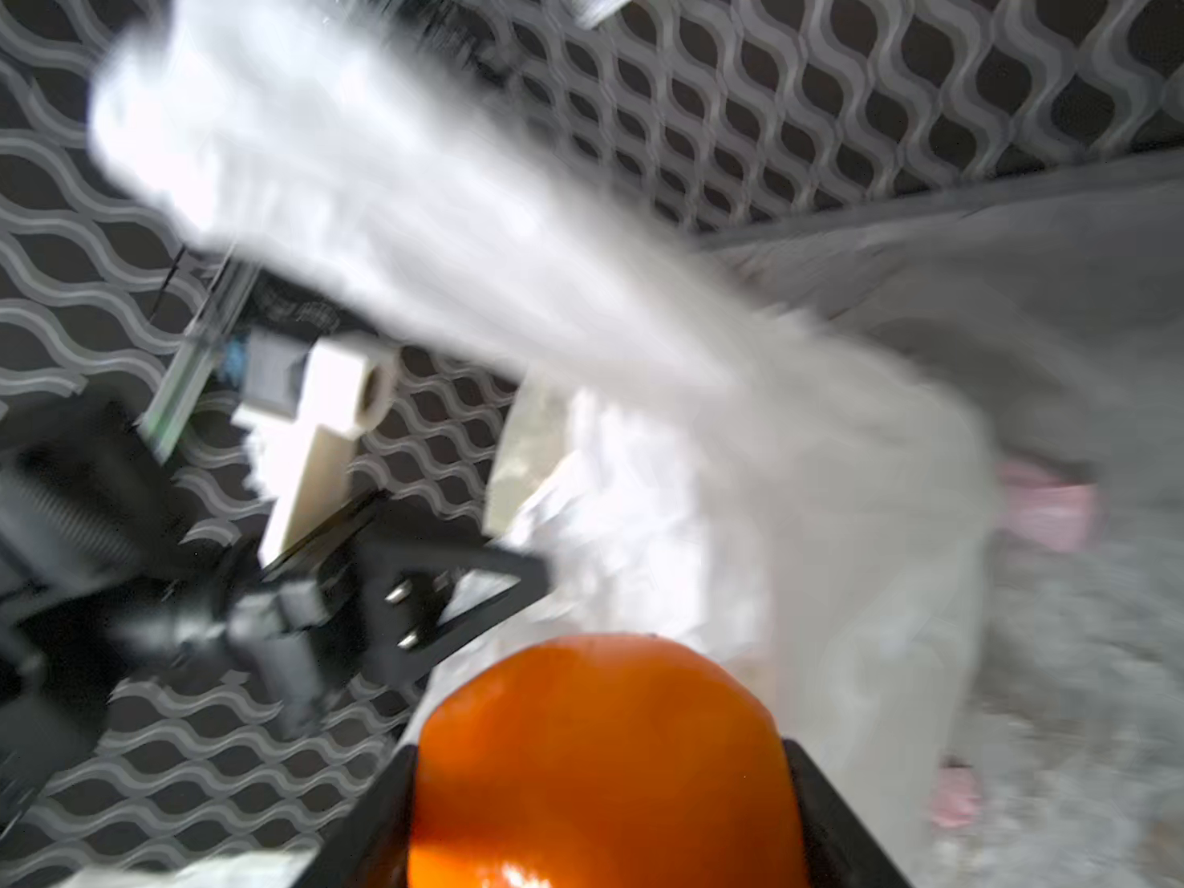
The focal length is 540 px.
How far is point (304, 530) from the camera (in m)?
0.22
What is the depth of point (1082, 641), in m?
0.30
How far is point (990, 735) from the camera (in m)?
0.32
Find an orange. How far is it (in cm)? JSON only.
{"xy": [604, 837], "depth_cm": 6.2}
